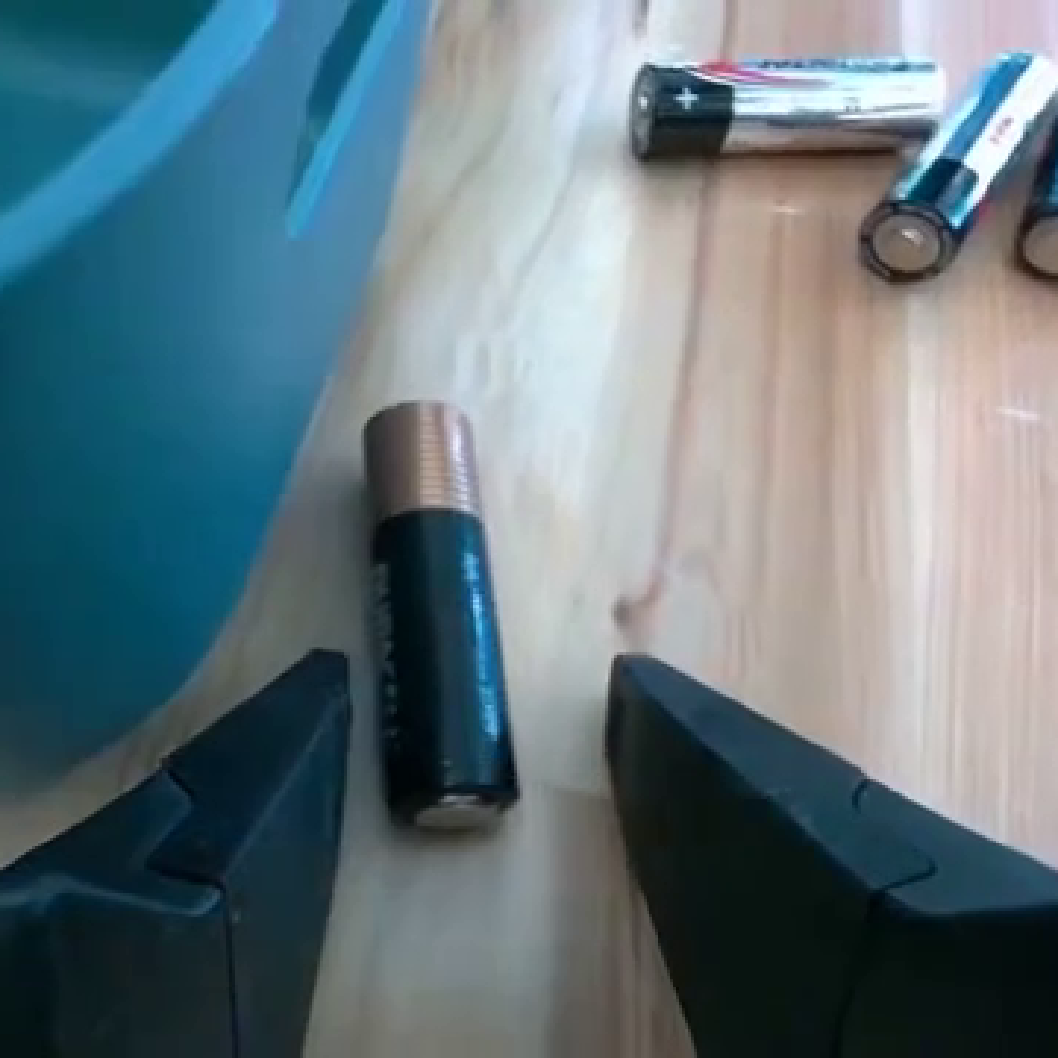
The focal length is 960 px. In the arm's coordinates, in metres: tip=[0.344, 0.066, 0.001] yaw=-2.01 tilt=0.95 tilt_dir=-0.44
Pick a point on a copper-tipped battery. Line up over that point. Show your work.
Copper-tipped battery: at (454, 789)
Spot straight below the gripper: (487, 707)
Error right in the picture ≈ -0.004 m
Error up in the picture ≈ -0.012 m
Picture right, in the arm's axes = (cos(yaw), sin(yaw)) = (cos(-2.01), sin(-2.01)) = (-0.425, -0.905)
Picture up, in the arm's axes = (-sin(yaw), cos(yaw)) = (0.905, -0.425)
Move = error right × picture right + error up × picture up = -0.004 × (-0.425, -0.905) + (-0.012) × (0.905, -0.425) = (-0.009, 0.009) m
New position = tip + move = (0.344, 0.066) + (-0.009, 0.009) = (0.335, 0.075) m
Distance to move = √((-0.009)² + 0.009²) = 0.013 m
Already lined up (within 0.02 m)? 0.013 < 0.02, so yes
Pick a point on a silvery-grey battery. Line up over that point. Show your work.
Silvery-grey battery: at (753, 104)
Spot straight below the gripper: (487, 707)
Error right in the picture ≈ 0.048 m
Error up in the picture ≈ 0.098 m
Picture right, in the arm's axes = (cos(yaw), sin(yaw)) = (cos(-2.01), sin(-2.01)) = (-0.425, -0.905)
Picture up, in the arm's axes = (-sin(yaw), cos(yaw)) = (0.905, -0.425)
Move = error right × picture right + error up × picture up = 0.048 × (-0.425, -0.905) + 0.098 × (0.905, -0.425) = (0.068, -0.085) m
New position = tip + move = (0.344, 0.066) + (0.068, -0.085) = (0.412, -0.019) m
Distance to move = √(0.068² + (-0.085)²) = 0.109 m
Already lined up (within 0.02 m)? 0.109 ≥ 0.02, so no
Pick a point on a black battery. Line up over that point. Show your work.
Black battery: at (915, 230)
Spot straight below the gripper: (487, 707)
Error right in the picture ≈ 0.068 m
Error up in the picture ≈ 0.073 m
Picture right, in the arm's axes = (cos(yaw), sin(yaw)) = (cos(-2.01), sin(-2.01)) = (-0.425, -0.905)
Picture up, in the arm's axes = (-sin(yaw), cos(yaw)) = (0.905, -0.425)
Move = error right × picture right + error up × picture up = 0.068 × (-0.425, -0.905) + 0.073 × (0.905, -0.425) = (0.037, -0.093) m
New position = tip + move = (0.344, 0.066) + (0.037, -0.093) = (0.381, -0.027) m
Distance to move = √(0.037² + (-0.093)²) = 0.100 m
Already lined up (within 0.02 m)? 0.100 ≥ 0.02, so no
